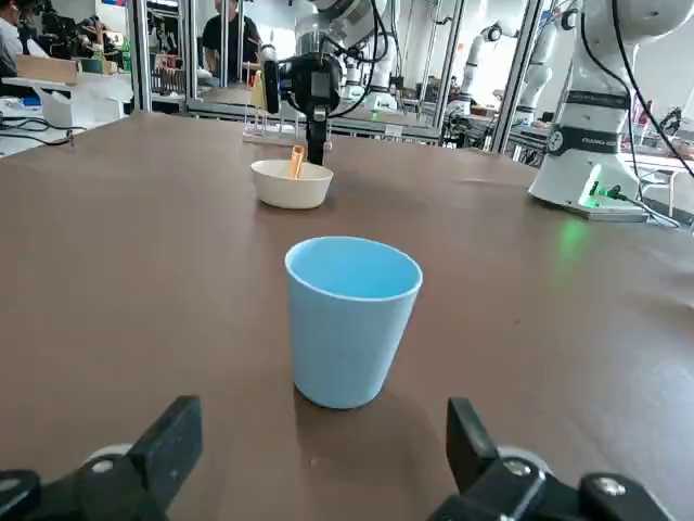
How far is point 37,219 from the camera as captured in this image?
0.450 m

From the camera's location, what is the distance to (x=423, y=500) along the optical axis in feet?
0.659

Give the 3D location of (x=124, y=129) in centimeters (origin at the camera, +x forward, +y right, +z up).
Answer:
(99.7, -53.7, 32.7)

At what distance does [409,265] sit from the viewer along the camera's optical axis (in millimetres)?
245

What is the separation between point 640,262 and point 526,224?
0.543 ft

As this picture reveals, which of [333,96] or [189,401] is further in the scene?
[333,96]

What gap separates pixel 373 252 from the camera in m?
0.264

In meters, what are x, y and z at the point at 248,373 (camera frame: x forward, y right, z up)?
(0.268, -0.064, -0.069)

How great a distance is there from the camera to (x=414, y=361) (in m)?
0.303

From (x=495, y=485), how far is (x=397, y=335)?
0.143 m

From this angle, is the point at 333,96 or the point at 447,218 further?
the point at 333,96

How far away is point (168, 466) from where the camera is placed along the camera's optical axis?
11.6cm

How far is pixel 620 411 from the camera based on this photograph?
27.9 centimetres

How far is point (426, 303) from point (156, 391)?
23.5 cm

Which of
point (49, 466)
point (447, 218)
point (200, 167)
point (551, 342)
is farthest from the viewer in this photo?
point (200, 167)

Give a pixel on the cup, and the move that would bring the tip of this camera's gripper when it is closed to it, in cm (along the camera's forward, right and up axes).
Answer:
(349,321), offset (5.1, 0.9, 2.4)

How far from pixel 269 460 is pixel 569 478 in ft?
0.523

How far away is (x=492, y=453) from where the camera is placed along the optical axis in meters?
0.106
